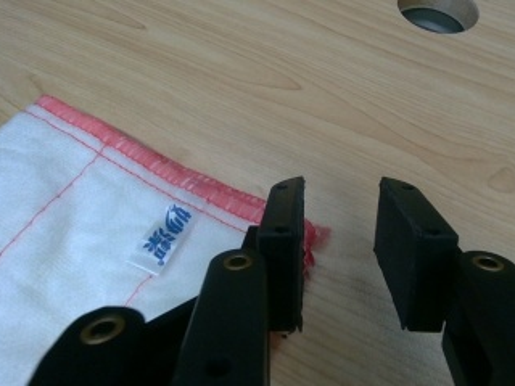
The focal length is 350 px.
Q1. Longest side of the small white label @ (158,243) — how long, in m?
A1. It measures roughly 0.026 metres.

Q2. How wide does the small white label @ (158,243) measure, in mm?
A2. About 13 millimetres.

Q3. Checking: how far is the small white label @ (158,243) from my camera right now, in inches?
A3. Depth: 5.3 inches.

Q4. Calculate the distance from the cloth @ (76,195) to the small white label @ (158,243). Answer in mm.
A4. Approximately 43 millimetres.

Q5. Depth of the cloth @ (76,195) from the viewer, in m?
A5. 0.143 metres, roughly.

